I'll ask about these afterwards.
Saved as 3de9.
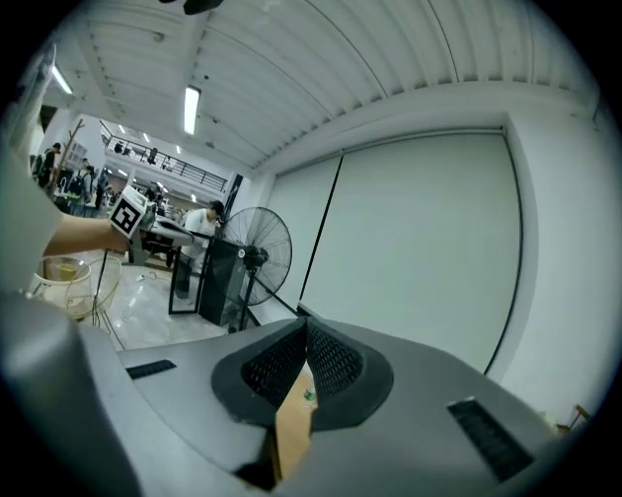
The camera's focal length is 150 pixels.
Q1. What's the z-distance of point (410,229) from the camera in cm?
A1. Point (410,229) sits about 101.0 centimetres away.

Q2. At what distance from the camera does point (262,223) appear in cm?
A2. Around 111.5 centimetres.

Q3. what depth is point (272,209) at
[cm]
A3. Approximately 262.8 centimetres.

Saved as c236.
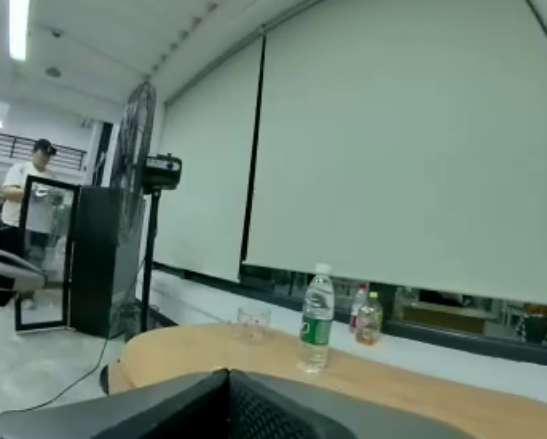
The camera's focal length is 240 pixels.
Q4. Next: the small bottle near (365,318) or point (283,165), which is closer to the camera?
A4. The small bottle near (365,318) is nearer.

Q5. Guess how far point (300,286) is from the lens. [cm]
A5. Estimated at 140.1 centimetres.

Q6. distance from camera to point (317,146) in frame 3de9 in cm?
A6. Its depth is about 178.0 centimetres.

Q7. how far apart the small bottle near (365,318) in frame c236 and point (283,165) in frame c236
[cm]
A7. Approximately 97.1 centimetres.

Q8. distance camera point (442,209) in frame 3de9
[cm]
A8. I'd say 85.4 centimetres.

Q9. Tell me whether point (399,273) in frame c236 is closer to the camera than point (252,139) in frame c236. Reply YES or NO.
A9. YES

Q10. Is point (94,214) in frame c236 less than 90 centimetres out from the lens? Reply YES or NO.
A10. NO

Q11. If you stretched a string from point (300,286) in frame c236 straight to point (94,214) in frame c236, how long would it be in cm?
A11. Somewhere around 142.1 centimetres.

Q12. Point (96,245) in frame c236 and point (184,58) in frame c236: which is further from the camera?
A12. Point (184,58) in frame c236 is the more distant one.

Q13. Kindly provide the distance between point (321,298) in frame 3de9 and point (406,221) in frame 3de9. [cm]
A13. About 104.1 centimetres apart.

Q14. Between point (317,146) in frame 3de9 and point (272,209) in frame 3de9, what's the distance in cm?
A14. It comes to 133.0 centimetres.

